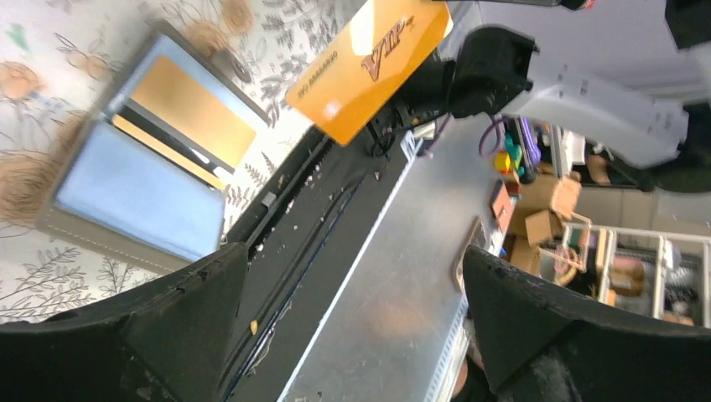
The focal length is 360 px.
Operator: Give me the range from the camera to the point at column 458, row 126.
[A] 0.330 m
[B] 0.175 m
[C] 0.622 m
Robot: C
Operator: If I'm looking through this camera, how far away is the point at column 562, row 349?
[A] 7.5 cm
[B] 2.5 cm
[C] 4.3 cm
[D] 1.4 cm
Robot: A
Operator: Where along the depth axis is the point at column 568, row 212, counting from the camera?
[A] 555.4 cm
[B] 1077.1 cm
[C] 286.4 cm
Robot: C
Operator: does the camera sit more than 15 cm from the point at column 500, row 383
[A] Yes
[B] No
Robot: B
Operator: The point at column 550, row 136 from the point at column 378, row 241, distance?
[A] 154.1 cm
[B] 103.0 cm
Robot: B
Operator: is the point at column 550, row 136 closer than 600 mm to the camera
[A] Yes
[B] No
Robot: B
